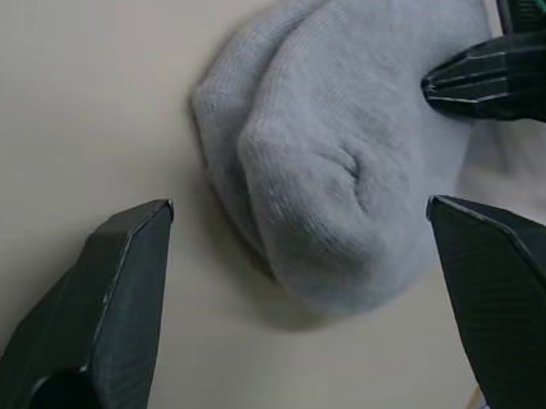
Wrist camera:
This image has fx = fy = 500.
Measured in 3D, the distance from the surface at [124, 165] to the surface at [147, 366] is 4.1 cm.
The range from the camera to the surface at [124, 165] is 10.0 cm.
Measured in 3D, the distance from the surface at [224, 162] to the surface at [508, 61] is 14.1 cm.
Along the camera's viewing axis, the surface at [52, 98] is 9.3 cm out.
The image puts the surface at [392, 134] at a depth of 14.6 cm.
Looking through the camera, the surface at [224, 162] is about 11.3 cm away.
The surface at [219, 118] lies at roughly 11.3 cm from the camera.
